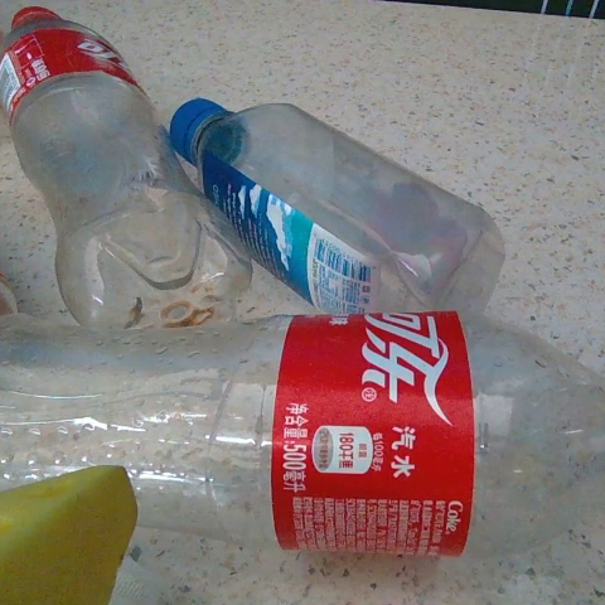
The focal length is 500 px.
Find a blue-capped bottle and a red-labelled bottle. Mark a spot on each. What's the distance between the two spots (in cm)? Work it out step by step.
Blue-capped bottle: pixel (342, 226), depth ~ 16.0 cm
Red-labelled bottle: pixel (367, 430), depth ~ 10.8 cm
Difference in the image plane ~ 5.4 cm
Depth difference = 16.0 - 10.8 = 5.2 cm
Straight-line distance = sqrt(difference in the image plane**2 + depth difference**2) = sqrt(5.4**2 + 5.2**2) = 7.5 cm
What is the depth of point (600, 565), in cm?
14.7
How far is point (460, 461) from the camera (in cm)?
10.7
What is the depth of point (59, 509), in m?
0.074
